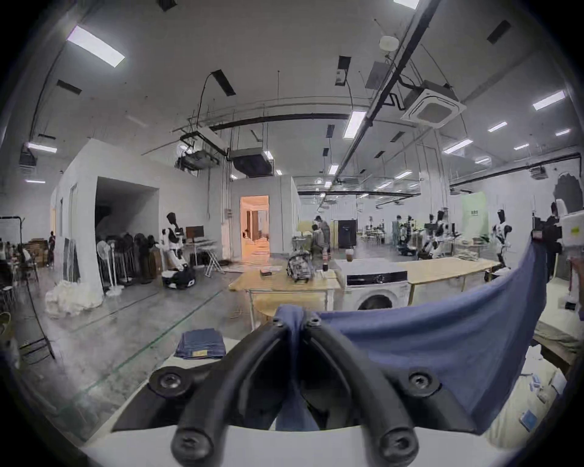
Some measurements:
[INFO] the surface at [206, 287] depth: 3.3 meters
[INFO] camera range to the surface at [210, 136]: 3.4 meters
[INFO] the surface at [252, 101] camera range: 4.4 meters
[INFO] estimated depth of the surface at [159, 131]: 4.8 meters
